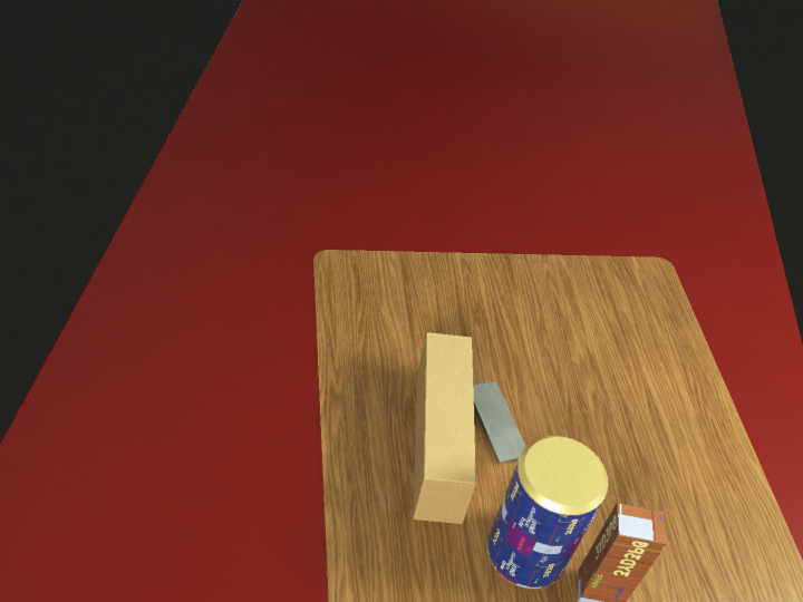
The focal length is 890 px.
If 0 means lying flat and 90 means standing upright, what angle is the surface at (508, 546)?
90°
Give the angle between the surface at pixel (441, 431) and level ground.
0°
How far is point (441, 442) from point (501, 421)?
110 mm
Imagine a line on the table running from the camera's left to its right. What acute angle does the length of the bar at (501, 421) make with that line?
73°
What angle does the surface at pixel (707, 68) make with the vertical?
90°
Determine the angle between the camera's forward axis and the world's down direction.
44°
